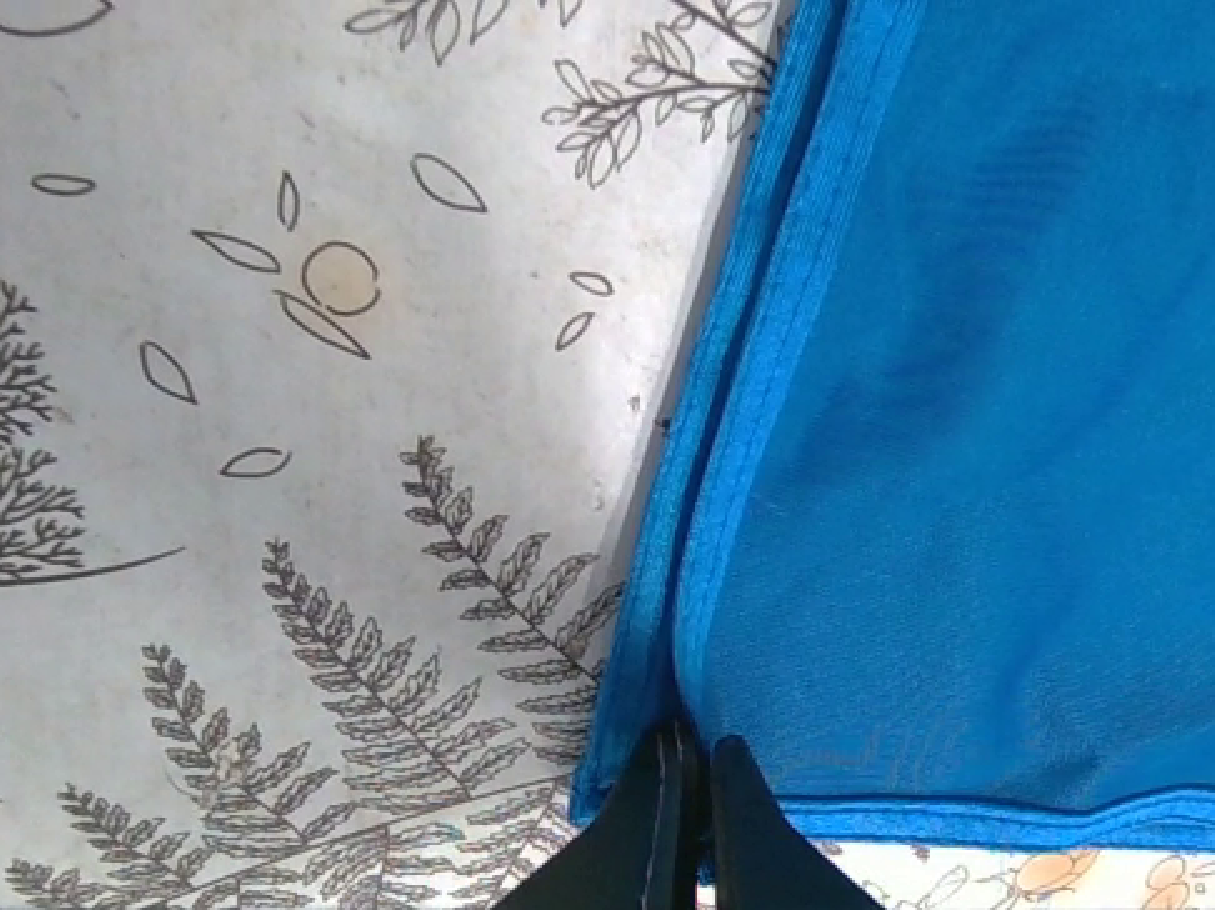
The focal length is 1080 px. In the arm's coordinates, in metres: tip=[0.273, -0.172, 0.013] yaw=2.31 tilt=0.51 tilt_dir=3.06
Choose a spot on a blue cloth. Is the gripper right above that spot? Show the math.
Blue cloth: at (1206, 518)
Where the gripper would land: (688, 730)
Gap right in the image: about 0.091 m
Gap up in the image: about 0.017 m
Image right, in the arm's axes = (cos(yaw), sin(yaw)) = (cos(2.31), sin(2.31)) = (-0.674, 0.739)
Image up, in the arm's axes = (-sin(yaw), cos(yaw)) = (-0.739, -0.674)
Move = gap right * image right + gap up * image up = 0.091 * (-0.674, 0.739) + 0.017 * (-0.739, -0.674) = (-0.074, 0.056) m
Target = tip + move = (0.273, -0.172) + (-0.074, 0.056) = (0.199, -0.116) m
Length of the move = sqrt((-0.074)^2 + 0.056^2) = 0.093 m
Lined up (within 0.02 m)? 0.093 >= 0.02, so no
